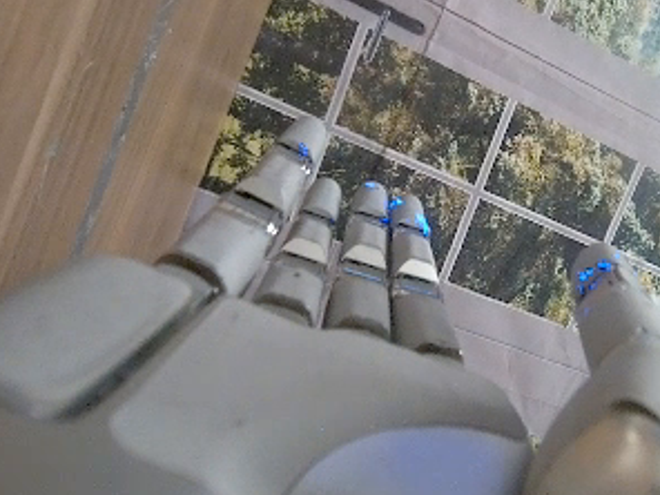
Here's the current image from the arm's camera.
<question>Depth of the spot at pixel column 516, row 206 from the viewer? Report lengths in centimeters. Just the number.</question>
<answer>60.5</answer>
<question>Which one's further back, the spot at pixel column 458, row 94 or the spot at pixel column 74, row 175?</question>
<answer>spot at pixel column 458, row 94</answer>
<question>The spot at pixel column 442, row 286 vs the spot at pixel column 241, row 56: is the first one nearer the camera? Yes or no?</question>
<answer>No.</answer>
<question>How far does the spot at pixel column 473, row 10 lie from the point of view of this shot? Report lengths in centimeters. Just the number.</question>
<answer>55.3</answer>
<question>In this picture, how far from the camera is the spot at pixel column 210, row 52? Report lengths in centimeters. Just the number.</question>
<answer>44.0</answer>
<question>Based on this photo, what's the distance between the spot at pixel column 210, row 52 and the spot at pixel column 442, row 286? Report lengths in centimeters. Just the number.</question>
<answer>36.7</answer>
